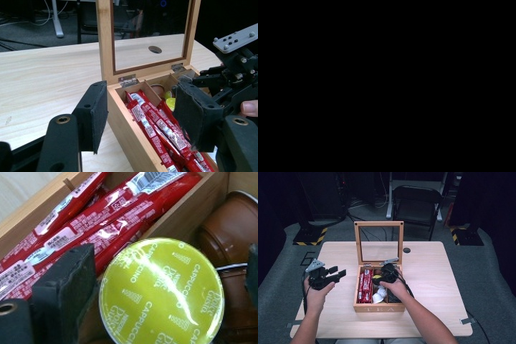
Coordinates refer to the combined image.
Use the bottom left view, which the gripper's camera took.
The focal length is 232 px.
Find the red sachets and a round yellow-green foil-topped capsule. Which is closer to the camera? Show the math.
Red sachets: at (85, 231), depth ~ 12.3 cm
Round yellow-green foil-topped capsule: at (162, 298), depth ~ 9.6 cm
Comparison: 9.6 < 12.3
Closer to the camera: round yellow-green foil-topped capsule
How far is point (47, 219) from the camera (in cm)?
13.3
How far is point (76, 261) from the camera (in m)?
0.078
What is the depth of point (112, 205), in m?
0.134
